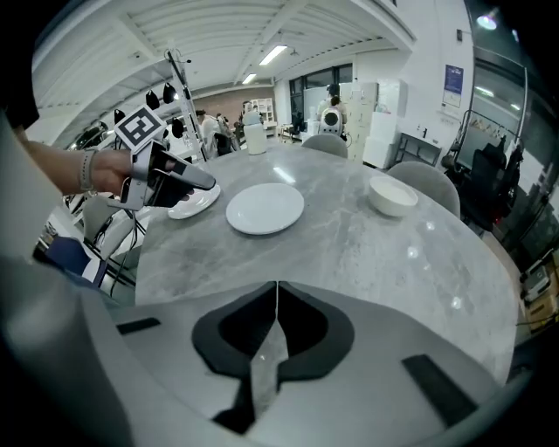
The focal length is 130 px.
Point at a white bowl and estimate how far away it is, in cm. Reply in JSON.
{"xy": [392, 195], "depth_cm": 19.5}
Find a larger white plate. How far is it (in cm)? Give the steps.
Location: (264, 209)
Edges: (225, 214), (304, 203)
Size in the image = √((304 − 225)² + (214 − 203)²) = 80 px
Physical size ≈ 15.4 cm
Depth = focal length × physical size / size in the image = 130 × 15.4 / 80 = 25.0 cm
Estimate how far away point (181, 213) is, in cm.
28.6
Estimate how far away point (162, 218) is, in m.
0.285
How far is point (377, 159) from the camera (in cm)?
203.5
